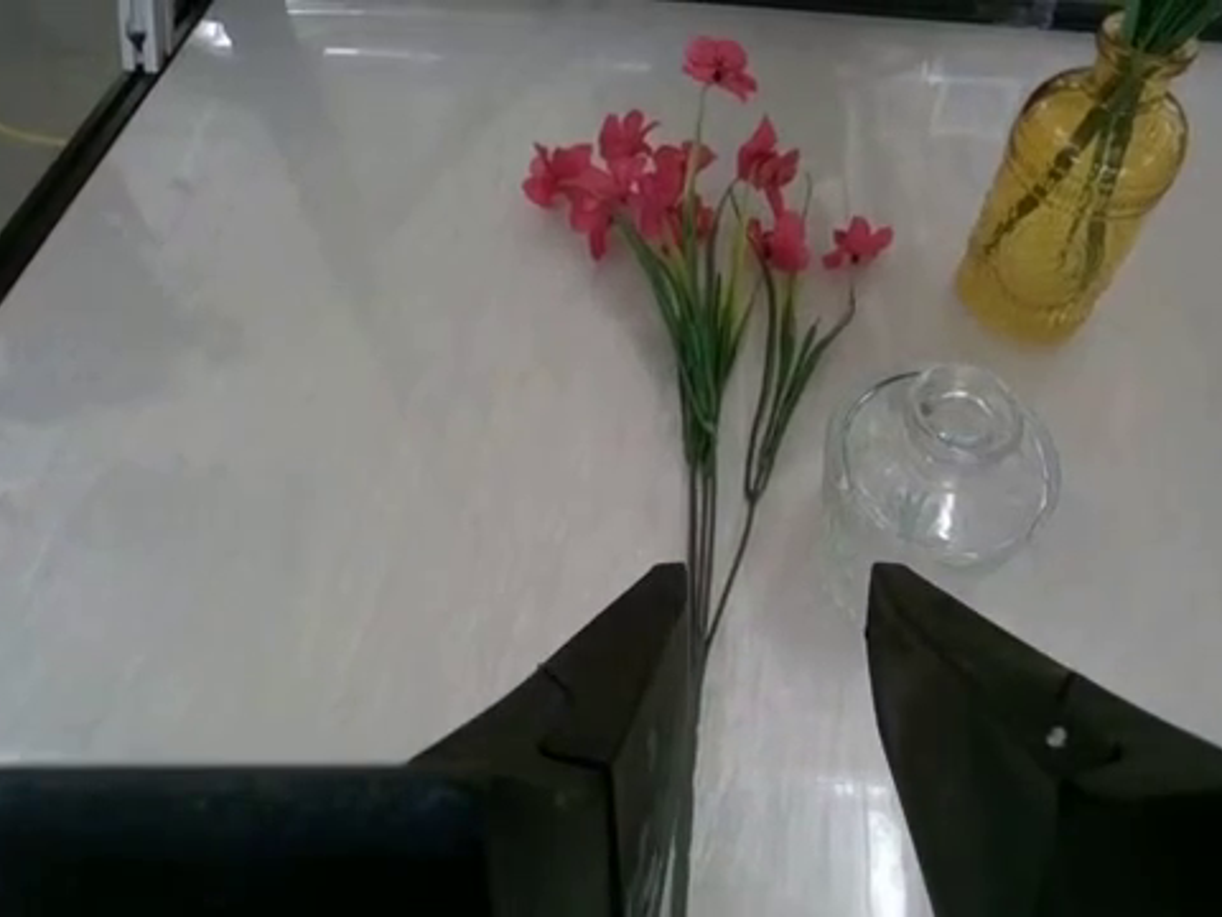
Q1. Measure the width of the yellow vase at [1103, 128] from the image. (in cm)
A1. 5.8 cm

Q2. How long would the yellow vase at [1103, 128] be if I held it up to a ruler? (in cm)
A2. 11.8 cm

